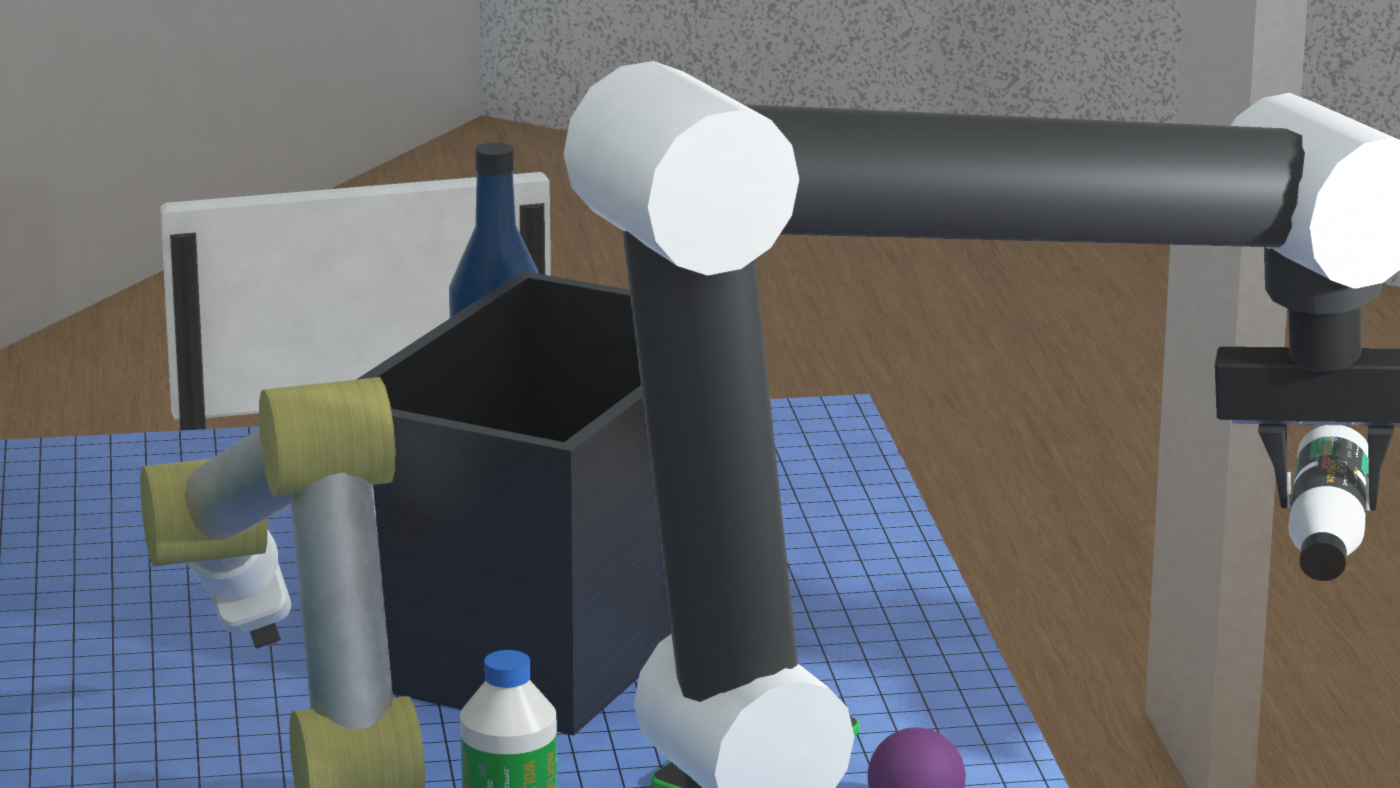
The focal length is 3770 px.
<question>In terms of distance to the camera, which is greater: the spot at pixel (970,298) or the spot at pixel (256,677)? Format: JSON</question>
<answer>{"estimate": "spot at pixel (970,298)"}</answer>
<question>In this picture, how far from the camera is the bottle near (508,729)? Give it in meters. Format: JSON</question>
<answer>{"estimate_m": 2.48}</answer>
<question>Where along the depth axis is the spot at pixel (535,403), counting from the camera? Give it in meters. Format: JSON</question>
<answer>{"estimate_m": 2.95}</answer>
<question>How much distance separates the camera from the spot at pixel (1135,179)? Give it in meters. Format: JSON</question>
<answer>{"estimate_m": 2.27}</answer>
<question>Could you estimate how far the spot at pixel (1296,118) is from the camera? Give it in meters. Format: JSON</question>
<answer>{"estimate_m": 2.37}</answer>
